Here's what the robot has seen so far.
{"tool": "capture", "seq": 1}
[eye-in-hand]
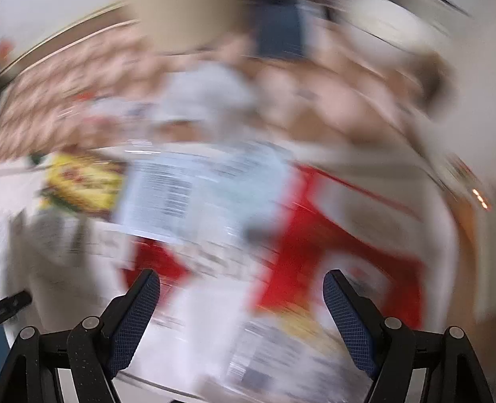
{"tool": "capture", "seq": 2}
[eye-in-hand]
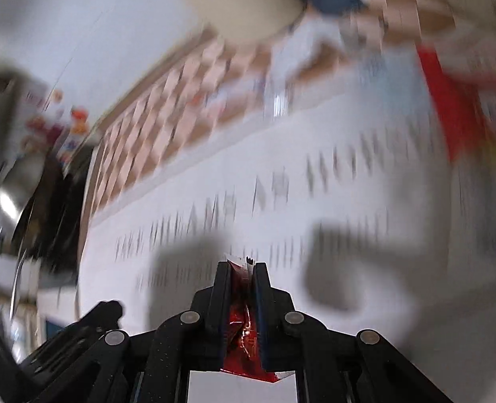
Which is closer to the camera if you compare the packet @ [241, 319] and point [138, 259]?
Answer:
The packet @ [241, 319].
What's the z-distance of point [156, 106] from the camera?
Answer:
About 45.6 centimetres.
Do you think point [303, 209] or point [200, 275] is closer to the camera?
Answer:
Point [303, 209].
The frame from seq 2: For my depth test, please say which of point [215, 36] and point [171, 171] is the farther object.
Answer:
Point [215, 36].
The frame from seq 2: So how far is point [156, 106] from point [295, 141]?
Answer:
About 35.2 centimetres.
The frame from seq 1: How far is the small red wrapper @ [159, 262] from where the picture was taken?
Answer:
About 20.4 centimetres.
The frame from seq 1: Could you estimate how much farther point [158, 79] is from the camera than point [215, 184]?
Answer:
About 4.6 centimetres.
